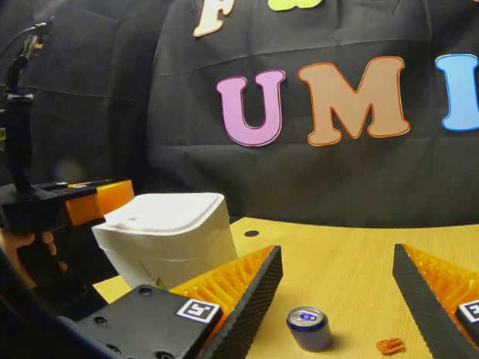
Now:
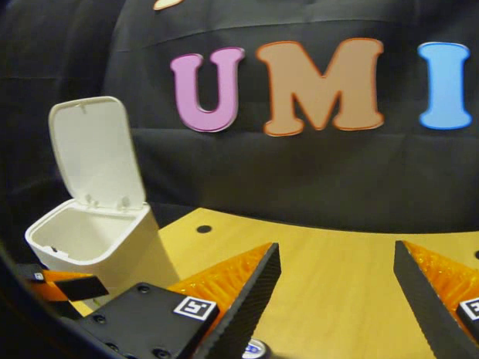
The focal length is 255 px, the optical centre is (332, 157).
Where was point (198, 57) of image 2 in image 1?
[242, 79]
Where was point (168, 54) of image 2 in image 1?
[213, 77]
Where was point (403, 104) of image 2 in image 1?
[426, 111]
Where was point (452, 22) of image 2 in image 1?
[461, 34]
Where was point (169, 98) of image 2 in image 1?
[216, 117]
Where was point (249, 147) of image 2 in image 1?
[292, 157]
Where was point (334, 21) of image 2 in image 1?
[360, 43]
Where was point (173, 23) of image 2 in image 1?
[215, 49]
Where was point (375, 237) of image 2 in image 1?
[411, 232]
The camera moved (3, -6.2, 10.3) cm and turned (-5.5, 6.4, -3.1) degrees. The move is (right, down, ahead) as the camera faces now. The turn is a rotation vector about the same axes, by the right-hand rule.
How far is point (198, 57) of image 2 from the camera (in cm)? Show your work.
In image 1: (242, 79)
Lens distortion: too large to triangulate
Depth ≈ 71.1 cm
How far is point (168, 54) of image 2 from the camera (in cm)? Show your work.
In image 1: (213, 77)
Lens distortion: too large to triangulate
Depth ≈ 71.2 cm
